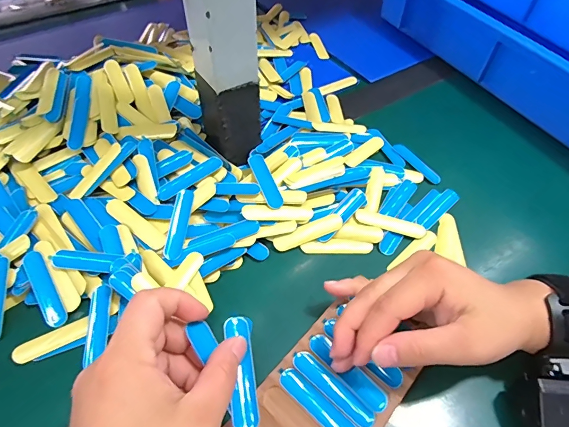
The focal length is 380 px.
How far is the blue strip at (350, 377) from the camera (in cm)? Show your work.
Opposite edges: (313, 336), (385, 408)
Actual size: about 6.8 cm
Size in pixels = sqrt((385 - 313)^2 + (408 - 336)^2) = 102 px
Distance = focal length * actual size / size in pixels = 380 * 6.8 / 102 = 25.3 cm
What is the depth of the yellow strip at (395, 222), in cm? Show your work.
Opposite edges: (355, 213), (425, 234)
Actual size: about 6.6 cm
Size in pixels = sqrt((425 - 355)^2 + (234 - 213)^2) = 73 px
Distance = focal length * actual size / size in pixels = 380 * 6.6 / 73 = 34.4 cm
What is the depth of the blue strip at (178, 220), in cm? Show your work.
Opposite edges: (186, 189), (171, 260)
Actual size: about 6.1 cm
Size in pixels = sqrt((186 - 171)^2 + (260 - 189)^2) = 73 px
Distance = focal length * actual size / size in pixels = 380 * 6.1 / 73 = 31.8 cm
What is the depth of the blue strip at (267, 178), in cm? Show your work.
Opposite edges: (253, 153), (278, 208)
Actual size: about 5.4 cm
Size in pixels = sqrt((278 - 253)^2 + (208 - 153)^2) = 60 px
Distance = focal length * actual size / size in pixels = 380 * 5.4 / 60 = 34.2 cm
